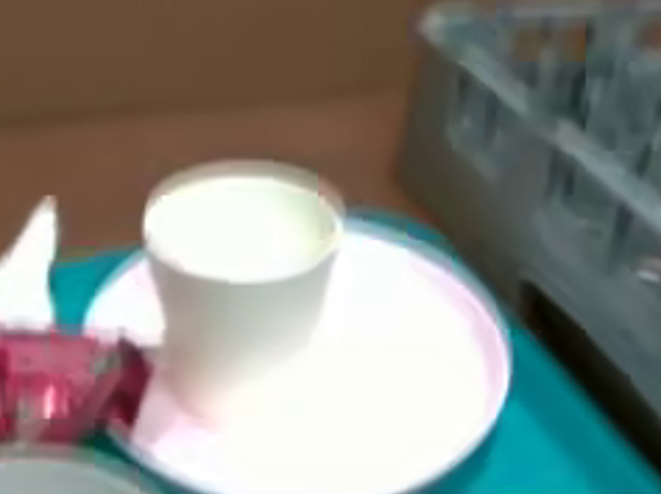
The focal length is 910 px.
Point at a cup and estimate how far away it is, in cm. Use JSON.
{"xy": [241, 216], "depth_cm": 38.6}
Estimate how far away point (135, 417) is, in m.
0.337
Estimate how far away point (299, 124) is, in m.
0.650
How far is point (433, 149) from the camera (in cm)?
53.8
